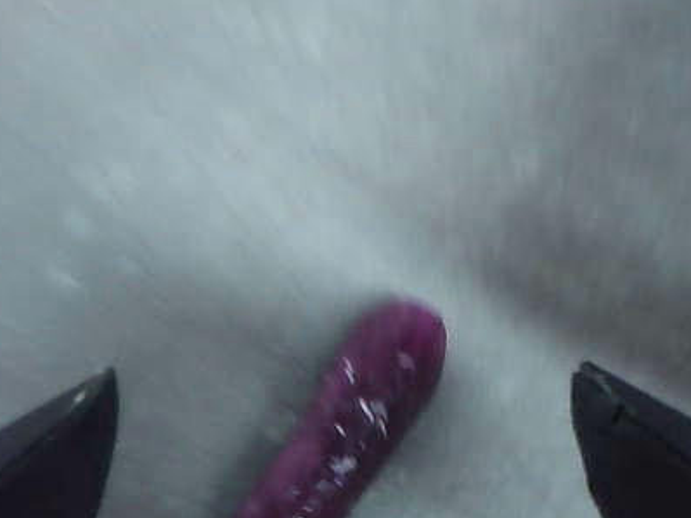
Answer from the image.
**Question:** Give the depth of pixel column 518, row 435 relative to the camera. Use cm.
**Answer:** roughly 32.4 centimeters

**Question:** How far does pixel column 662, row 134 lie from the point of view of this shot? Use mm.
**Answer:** roughly 370 millimeters

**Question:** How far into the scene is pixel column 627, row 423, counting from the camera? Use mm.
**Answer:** roughly 110 millimeters

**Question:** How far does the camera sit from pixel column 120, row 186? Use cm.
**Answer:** roughly 41.5 centimeters

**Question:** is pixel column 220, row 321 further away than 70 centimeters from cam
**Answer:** no

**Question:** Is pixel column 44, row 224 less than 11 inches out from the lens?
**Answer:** no

